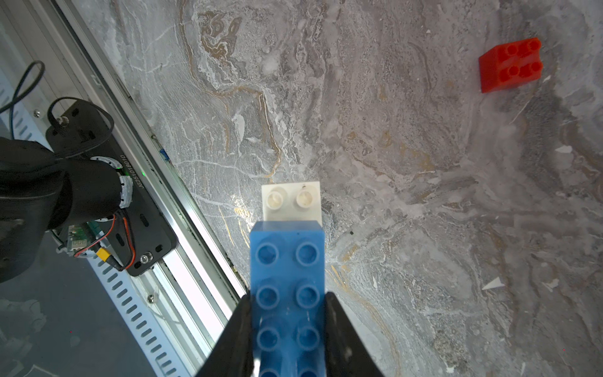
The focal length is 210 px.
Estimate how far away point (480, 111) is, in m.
0.20
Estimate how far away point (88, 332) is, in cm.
27.2
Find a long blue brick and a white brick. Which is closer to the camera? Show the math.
Long blue brick: at (287, 251), depth ~ 8.5 cm
White brick: at (290, 201), depth ~ 11.1 cm
Comparison: 8.5 < 11.1
Closer to the camera: long blue brick
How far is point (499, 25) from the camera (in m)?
0.20
